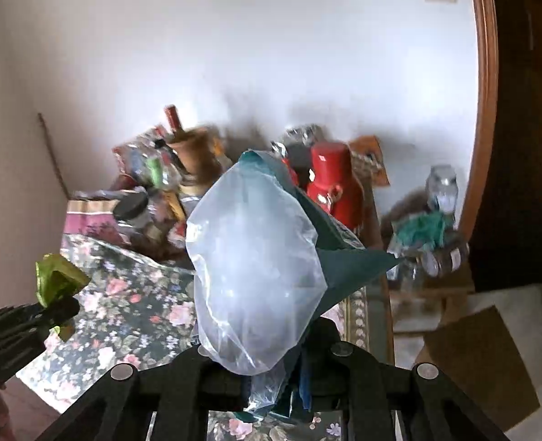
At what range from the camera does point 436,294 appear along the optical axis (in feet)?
2.238

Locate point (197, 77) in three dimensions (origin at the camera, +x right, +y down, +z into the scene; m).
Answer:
(-0.200, -0.393, 0.678)

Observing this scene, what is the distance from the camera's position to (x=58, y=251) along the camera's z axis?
0.934m

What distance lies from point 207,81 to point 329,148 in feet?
1.510

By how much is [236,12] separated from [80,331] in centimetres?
82.7

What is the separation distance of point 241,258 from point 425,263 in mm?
742

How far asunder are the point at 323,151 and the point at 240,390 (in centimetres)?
38.8

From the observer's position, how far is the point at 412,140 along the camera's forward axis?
684 millimetres

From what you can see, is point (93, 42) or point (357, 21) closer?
point (357, 21)

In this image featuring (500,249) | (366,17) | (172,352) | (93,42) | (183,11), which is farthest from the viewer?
(500,249)

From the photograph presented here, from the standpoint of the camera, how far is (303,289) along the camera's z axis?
0.068 meters

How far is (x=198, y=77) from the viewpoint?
0.678 metres

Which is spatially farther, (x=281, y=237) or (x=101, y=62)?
(x=101, y=62)

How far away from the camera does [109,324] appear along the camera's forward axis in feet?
1.558

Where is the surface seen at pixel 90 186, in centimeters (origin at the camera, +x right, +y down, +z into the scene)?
(-75.2, -14.6, 98.9)

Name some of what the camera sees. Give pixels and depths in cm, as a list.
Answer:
- teal plastic sheet (255, 268): 7.2 cm

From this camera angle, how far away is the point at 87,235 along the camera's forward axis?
58.7 centimetres

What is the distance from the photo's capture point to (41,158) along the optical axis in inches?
33.51
